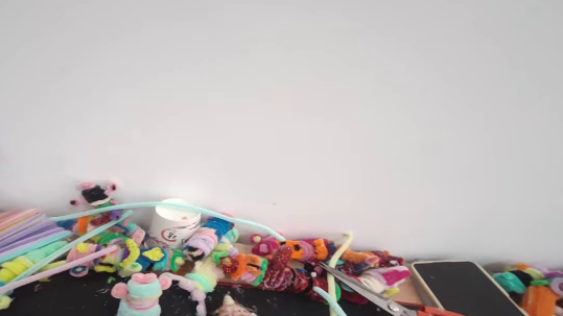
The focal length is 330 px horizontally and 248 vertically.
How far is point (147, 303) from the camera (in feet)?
0.781

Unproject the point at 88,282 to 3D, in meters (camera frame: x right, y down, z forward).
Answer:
(-0.193, 0.166, 0.277)

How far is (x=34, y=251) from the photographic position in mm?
268

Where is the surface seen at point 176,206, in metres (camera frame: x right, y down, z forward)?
(-0.116, 0.071, 0.340)

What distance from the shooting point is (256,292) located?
0.337 metres

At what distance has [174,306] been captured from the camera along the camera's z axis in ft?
0.941

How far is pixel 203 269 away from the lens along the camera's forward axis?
12.31 inches

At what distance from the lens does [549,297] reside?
0.433 metres

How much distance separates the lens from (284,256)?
0.334m

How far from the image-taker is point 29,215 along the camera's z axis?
30.4 cm

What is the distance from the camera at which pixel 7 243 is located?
0.264 m
